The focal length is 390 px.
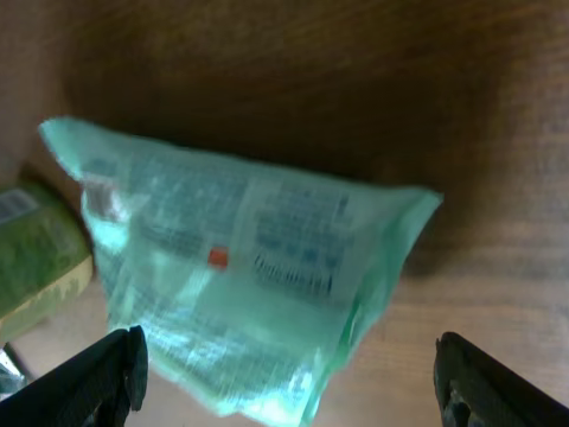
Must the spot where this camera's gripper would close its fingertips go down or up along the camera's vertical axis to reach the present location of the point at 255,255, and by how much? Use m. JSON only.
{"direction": "up", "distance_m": 0.024}

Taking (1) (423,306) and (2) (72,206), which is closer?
(1) (423,306)

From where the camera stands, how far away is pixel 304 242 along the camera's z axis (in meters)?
0.090

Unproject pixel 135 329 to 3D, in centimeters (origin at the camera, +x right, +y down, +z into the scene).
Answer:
(-3.8, 2.9, 9.7)

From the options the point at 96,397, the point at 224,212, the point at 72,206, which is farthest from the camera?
the point at 72,206

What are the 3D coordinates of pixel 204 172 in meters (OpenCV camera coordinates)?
(-0.022, -0.011, 0.105)

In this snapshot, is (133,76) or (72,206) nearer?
(133,76)

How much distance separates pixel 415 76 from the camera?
0.092 meters

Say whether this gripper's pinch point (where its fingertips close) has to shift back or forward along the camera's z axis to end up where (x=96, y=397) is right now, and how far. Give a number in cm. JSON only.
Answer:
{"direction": "back", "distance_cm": 1.9}

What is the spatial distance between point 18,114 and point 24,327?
0.099 metres

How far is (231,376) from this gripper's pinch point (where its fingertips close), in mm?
14

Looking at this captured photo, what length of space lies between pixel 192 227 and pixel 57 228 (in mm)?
109

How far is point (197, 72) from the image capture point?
0.397 feet

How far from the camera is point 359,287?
8.6 centimetres

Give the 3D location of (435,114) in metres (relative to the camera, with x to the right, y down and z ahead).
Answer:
(0.037, -0.024, 0.093)

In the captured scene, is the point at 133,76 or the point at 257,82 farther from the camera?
the point at 133,76

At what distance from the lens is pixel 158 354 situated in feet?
0.366

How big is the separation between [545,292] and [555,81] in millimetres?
52

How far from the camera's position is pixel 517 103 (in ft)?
0.277

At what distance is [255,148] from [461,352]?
0.262 feet

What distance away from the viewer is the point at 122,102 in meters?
0.142

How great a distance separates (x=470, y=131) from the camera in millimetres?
91

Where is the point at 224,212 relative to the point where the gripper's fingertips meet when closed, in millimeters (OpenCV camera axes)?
(-14, -35, 4)

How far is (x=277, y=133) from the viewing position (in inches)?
4.58

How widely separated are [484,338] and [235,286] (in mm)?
75

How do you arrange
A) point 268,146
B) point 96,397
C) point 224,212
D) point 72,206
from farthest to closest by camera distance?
point 72,206 > point 268,146 > point 224,212 > point 96,397
